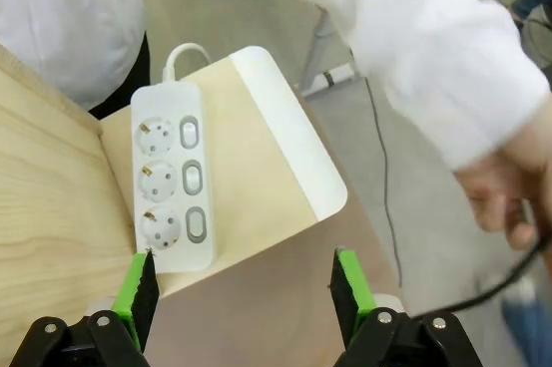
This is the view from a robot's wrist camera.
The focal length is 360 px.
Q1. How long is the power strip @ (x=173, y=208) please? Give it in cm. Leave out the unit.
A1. 17.4

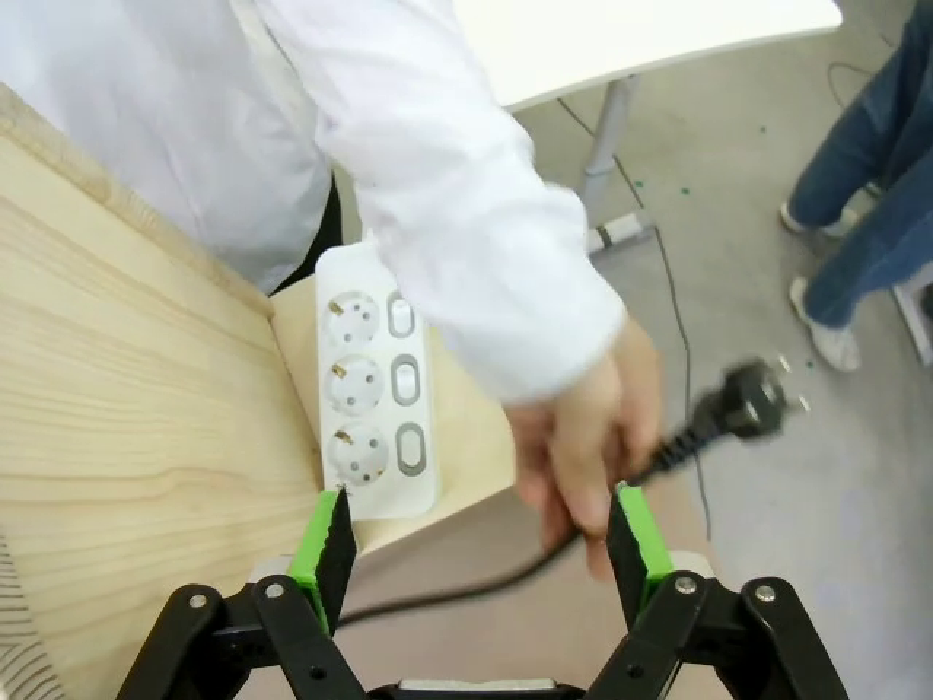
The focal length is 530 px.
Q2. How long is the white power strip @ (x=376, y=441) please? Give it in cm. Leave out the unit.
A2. 17.2

